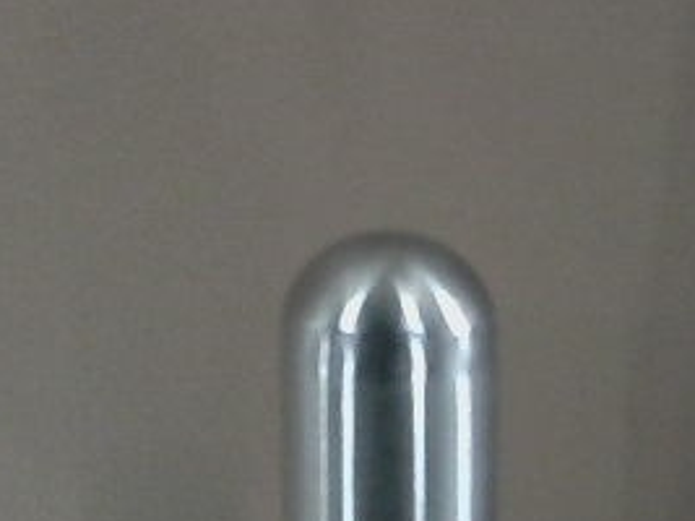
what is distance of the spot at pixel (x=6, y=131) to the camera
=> 19.1 cm.
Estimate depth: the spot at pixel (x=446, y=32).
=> 18.1 cm.
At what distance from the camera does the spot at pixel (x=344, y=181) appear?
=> 18.6 cm.
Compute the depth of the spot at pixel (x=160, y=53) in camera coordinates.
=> 18.6 cm.
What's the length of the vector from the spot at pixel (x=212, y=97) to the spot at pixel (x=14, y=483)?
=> 7.2 cm.
